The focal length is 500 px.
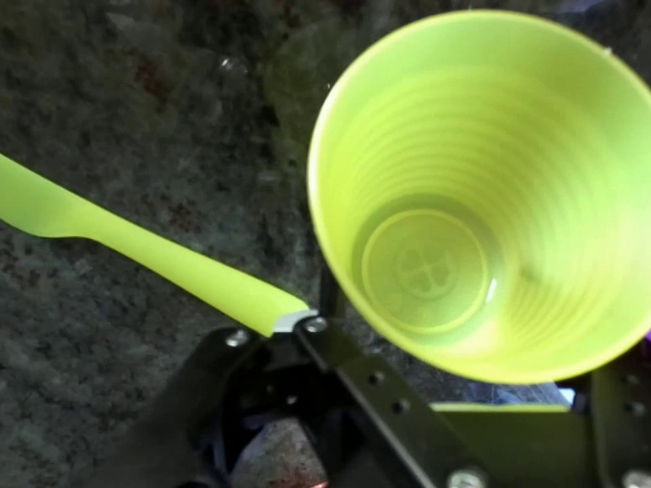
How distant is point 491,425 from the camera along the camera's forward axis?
0.091 metres

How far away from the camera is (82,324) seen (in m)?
0.200

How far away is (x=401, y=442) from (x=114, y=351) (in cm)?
16.4

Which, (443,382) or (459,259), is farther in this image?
(443,382)

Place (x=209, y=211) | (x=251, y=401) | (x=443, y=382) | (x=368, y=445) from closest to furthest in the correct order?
(x=368, y=445)
(x=251, y=401)
(x=209, y=211)
(x=443, y=382)

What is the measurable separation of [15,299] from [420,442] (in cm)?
17.5

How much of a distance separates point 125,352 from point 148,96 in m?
0.105

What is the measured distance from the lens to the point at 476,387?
0.808 ft

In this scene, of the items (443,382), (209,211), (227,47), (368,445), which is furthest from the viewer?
(443,382)

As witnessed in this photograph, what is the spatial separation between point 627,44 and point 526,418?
166 millimetres

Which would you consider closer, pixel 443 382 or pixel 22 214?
pixel 22 214

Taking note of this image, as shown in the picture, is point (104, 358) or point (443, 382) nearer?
point (104, 358)

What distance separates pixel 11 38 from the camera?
0.157m

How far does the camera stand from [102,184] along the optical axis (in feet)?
0.588

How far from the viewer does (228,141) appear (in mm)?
180

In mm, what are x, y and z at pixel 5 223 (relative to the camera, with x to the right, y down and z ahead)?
(-113, -7, 179)

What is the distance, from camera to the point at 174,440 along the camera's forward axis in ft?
0.281

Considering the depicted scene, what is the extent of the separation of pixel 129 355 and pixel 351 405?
148 mm

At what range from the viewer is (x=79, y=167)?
176 mm

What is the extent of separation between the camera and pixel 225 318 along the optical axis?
20.9 cm

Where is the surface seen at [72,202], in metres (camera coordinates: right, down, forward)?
(-0.088, -0.015, 0.177)

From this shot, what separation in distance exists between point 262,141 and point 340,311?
7.7 centimetres

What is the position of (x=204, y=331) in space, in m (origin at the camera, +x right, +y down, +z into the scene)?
(-0.051, 0.037, 0.210)
